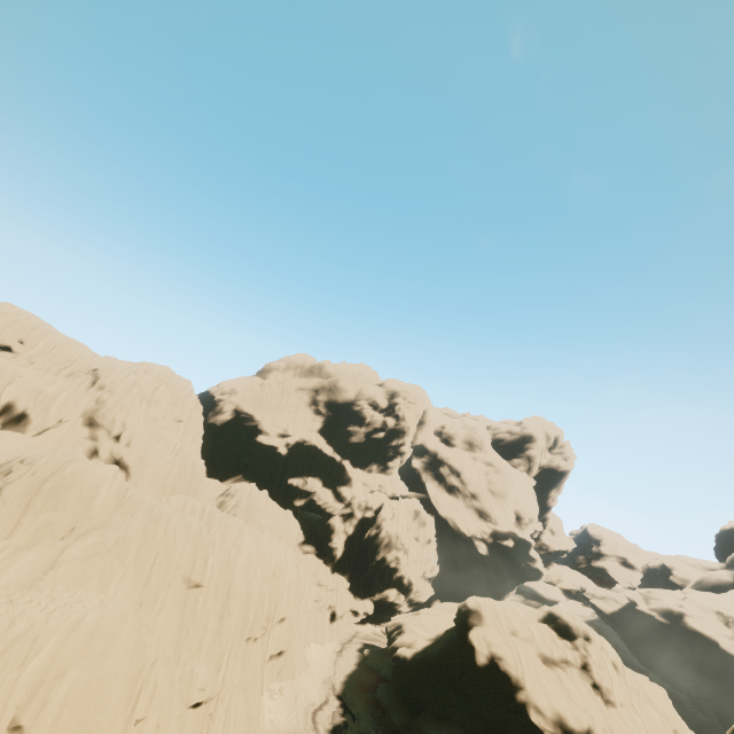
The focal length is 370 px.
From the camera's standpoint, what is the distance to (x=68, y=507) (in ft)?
67.7

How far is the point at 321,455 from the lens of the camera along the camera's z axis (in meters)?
59.7

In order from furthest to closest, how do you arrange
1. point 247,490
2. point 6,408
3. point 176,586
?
point 247,490, point 6,408, point 176,586

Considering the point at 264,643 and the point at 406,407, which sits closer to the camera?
the point at 264,643

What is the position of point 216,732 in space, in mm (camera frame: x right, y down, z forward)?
(-8822, 21368, 21469)

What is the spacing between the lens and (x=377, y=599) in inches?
2088

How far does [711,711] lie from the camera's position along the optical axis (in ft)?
146

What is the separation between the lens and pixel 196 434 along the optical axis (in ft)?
174

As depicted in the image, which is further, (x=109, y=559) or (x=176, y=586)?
(x=176, y=586)

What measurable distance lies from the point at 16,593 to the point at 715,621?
7516cm

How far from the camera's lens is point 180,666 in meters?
20.6

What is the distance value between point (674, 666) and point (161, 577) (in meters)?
66.6

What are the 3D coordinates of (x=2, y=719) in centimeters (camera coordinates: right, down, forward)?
(-1049, 1016, 1057)

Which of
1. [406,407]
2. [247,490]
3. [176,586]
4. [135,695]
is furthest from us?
[406,407]

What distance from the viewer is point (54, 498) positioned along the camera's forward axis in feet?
62.8

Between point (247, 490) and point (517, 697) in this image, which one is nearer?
point (517, 697)

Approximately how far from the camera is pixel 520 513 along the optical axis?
75.6 metres

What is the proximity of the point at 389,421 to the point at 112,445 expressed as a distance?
39.7m

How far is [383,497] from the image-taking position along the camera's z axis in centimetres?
5756

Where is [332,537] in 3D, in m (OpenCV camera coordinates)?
(-4.99, 24.28, 52.31)

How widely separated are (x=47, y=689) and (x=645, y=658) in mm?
76465

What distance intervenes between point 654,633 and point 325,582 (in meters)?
48.5

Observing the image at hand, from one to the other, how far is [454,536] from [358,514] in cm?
2497
